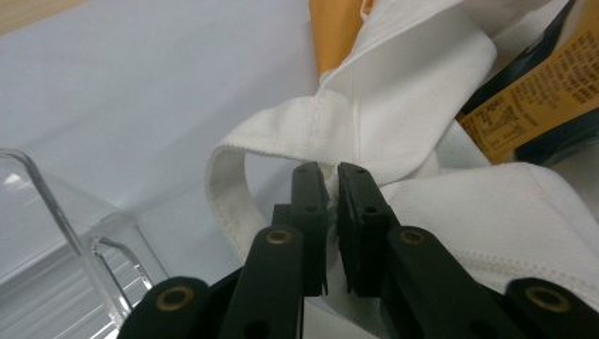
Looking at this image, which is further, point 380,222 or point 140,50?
point 140,50

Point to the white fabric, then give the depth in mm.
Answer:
(368, 127), 145 mm

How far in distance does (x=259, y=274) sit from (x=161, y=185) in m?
0.130

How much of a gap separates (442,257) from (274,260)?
3.5 centimetres

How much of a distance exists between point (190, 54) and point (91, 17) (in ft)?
0.242

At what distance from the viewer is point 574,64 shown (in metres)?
0.106

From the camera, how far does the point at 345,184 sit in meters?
0.095

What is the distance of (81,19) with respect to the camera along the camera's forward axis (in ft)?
0.671

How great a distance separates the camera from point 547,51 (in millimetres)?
116

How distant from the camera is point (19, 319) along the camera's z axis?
14.2 cm

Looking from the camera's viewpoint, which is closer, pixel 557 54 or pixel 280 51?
pixel 557 54

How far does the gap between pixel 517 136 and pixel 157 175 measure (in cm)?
18.3

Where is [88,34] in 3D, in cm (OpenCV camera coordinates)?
(-14.0, -8.9, 20.1)

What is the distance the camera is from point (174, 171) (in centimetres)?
17.4

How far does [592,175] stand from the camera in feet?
0.512

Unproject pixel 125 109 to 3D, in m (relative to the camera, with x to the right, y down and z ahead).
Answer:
(-0.105, -0.036, 0.184)

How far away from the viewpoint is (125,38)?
20.2cm

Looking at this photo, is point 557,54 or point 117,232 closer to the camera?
point 557,54
